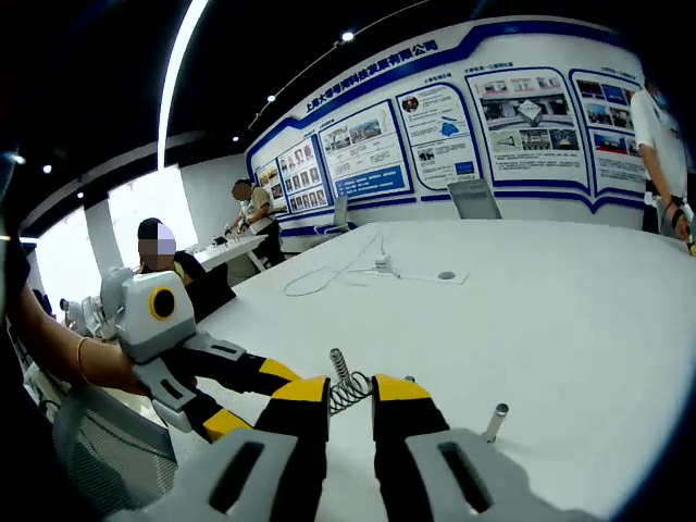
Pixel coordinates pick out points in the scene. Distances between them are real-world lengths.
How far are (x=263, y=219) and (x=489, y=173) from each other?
8.121 feet

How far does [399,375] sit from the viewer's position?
267mm

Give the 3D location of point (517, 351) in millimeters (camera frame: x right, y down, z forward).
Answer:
(219, 110, 231)

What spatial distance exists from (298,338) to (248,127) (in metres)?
4.54

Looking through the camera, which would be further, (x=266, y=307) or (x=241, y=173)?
(x=241, y=173)

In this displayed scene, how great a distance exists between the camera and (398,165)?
2.25 metres

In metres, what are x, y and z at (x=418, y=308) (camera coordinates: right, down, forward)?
(0.121, 0.072, 0.402)

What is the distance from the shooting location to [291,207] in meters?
3.84

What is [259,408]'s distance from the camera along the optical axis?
248 millimetres

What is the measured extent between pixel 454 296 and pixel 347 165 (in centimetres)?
267.3

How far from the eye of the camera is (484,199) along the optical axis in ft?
4.53

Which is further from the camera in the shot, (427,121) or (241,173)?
(241,173)

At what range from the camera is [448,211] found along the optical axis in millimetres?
2122

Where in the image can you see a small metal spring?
(350, 395)

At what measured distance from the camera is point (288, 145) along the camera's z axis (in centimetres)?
319.5

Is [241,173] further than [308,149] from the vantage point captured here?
Yes

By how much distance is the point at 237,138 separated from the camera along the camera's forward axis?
3457 mm

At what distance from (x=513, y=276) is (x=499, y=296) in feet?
0.30
